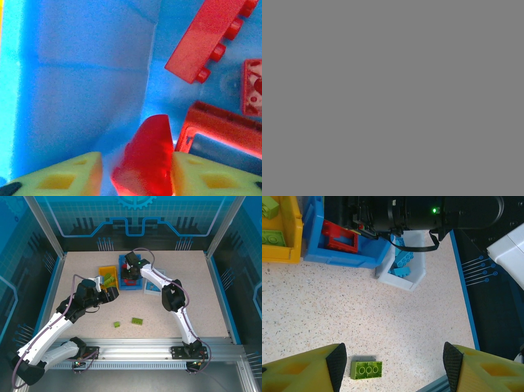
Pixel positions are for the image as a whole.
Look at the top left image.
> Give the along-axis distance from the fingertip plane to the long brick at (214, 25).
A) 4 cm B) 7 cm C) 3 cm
A
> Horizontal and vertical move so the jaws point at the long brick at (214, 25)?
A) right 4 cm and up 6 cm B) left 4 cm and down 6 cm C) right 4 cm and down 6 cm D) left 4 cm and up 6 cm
A
